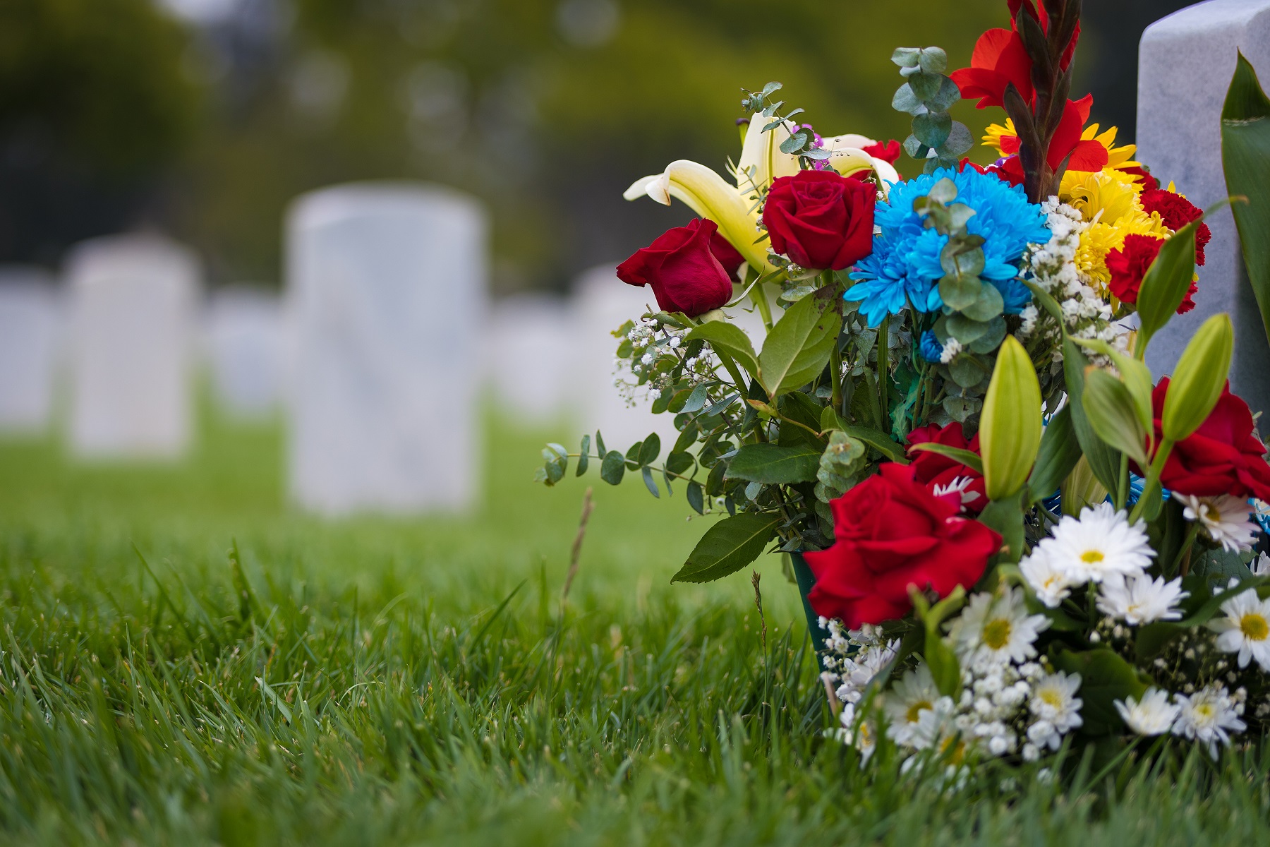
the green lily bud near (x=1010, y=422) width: 1.3 inches
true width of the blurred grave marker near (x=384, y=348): 11.7 inches
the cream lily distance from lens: 36.7 inches
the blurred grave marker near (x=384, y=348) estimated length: 20.9 inches
